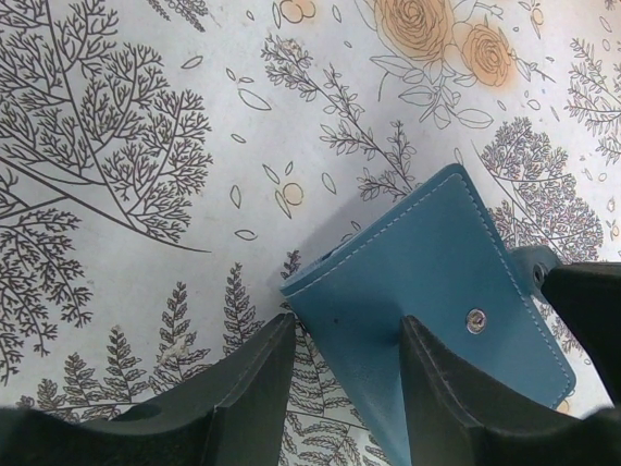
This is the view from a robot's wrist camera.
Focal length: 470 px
The lateral offset of the flower-patterned table covering at (x=149, y=146) from the gripper fingertips is 5.7 centimeters to the left.
The flower-patterned table covering at (x=149, y=146) lies ahead of the gripper tips, along the gripper axis, by 3.1 centimeters.
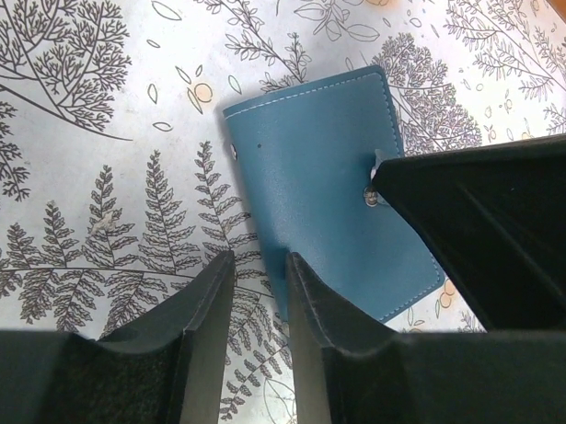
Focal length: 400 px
The lateral offset of the flower-patterned table covering at (x=59, y=202) from the gripper fingertips is 6.4 centimeters to the left.
